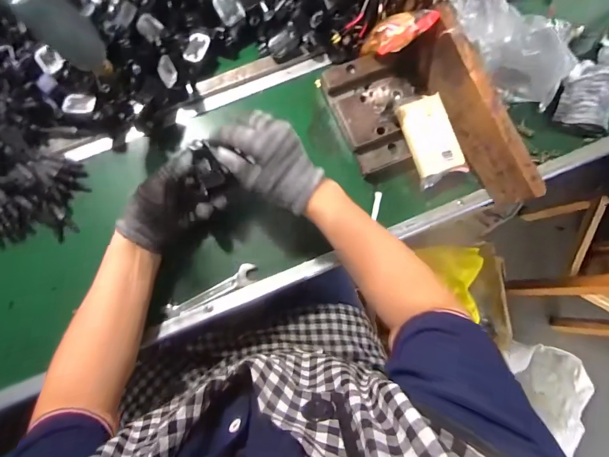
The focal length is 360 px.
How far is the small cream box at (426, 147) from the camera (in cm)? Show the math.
Endpoints: (404, 99), (435, 183)
Real size ~ 11.5 cm
Size in pixels = sqrt((435 - 404)**2 + (183 - 99)**2) = 90 px
Distance from the camera = focal length * real size / size in pixels = 360 * 11.5 / 90 = 46.0 cm
